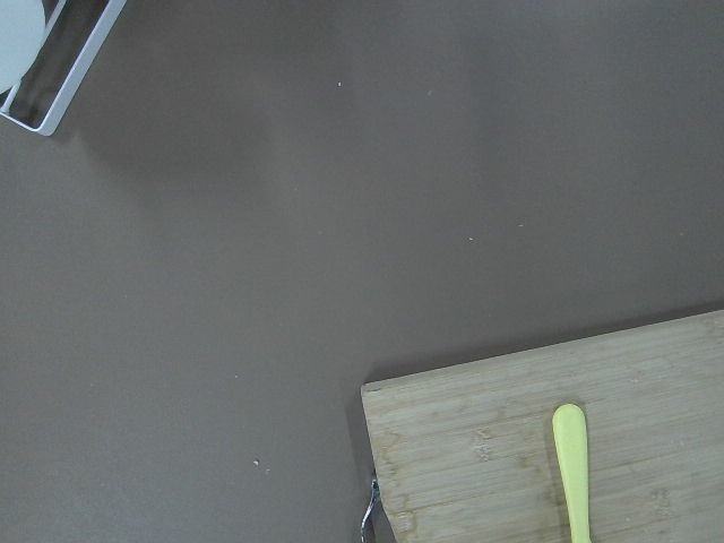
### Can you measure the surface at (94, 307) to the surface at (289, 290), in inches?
about 5.0 in

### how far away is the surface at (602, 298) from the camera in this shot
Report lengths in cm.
about 36.6 cm

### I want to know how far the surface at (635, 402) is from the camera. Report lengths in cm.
about 35.5 cm

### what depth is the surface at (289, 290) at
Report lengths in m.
about 0.354 m

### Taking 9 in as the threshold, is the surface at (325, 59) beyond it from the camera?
yes

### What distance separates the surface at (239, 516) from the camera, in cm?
about 35.8 cm

